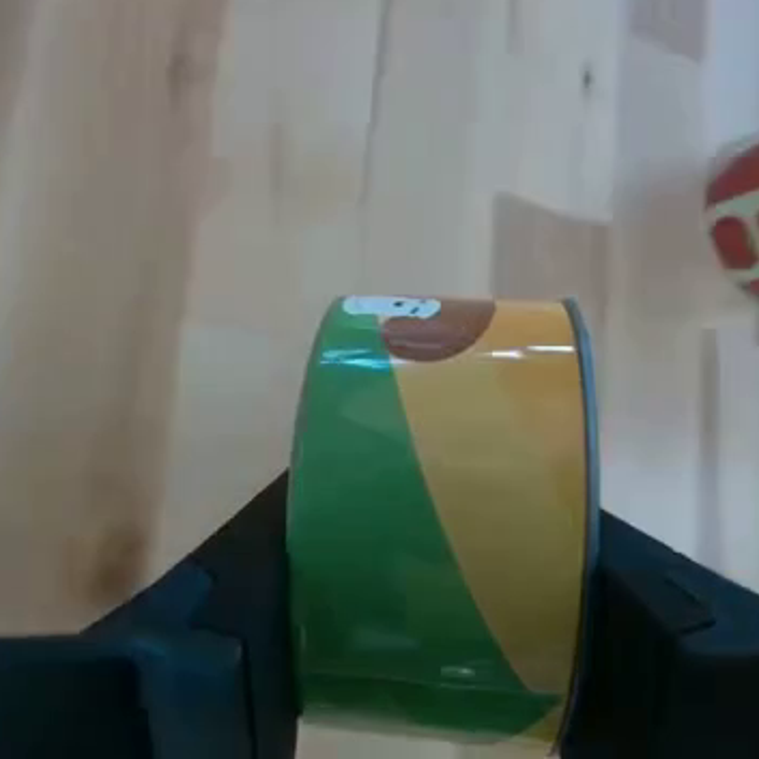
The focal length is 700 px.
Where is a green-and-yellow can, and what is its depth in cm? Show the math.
Location: (446, 504)
Opposite edges: (289, 514), (594, 523)
Apparent size = √((594 - 289)² + (523 - 514)²) = 305 px
Actual size ≈ 3.3 cm
Depth = focal length · actual size / apparent size = 700 · 3.3 / 305 = 7.6 cm
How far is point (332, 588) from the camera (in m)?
0.076
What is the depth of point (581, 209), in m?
0.223
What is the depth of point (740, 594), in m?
0.066
